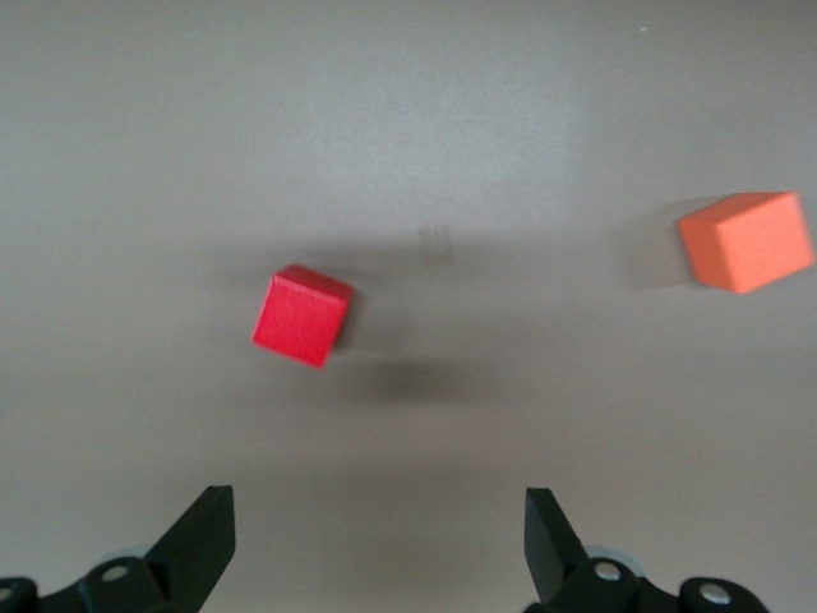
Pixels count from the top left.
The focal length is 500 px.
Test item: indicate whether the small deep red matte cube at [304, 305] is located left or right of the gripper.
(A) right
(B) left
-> (B)
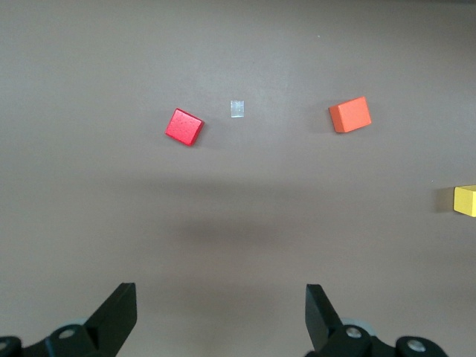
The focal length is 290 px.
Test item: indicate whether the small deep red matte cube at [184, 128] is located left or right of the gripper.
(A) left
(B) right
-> (A)
